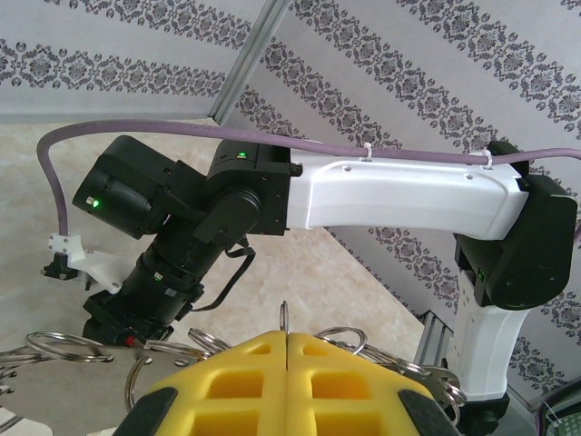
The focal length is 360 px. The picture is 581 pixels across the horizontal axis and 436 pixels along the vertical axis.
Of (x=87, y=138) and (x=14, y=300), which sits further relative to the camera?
(x=87, y=138)

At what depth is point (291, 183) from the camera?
255 millimetres

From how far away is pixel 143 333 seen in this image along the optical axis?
0.301 metres

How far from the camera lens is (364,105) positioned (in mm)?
787

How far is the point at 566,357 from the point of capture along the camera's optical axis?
71.3cm

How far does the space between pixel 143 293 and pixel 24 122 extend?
45.3 cm

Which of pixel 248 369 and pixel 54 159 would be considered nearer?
pixel 248 369

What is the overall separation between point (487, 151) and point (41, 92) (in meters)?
0.644

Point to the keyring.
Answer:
[283,313]

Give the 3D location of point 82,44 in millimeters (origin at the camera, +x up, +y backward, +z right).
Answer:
(283, -568, -326)

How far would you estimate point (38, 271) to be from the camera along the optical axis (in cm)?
39.7

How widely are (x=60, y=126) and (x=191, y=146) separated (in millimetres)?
246

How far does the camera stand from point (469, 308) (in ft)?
1.201

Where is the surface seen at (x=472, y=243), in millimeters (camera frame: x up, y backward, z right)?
(-21, -331, 176)

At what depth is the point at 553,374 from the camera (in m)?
0.733

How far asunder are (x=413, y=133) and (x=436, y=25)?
20.6 cm

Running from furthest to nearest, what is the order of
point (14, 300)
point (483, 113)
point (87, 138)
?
1. point (483, 113)
2. point (87, 138)
3. point (14, 300)

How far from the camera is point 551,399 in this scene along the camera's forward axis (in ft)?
2.421
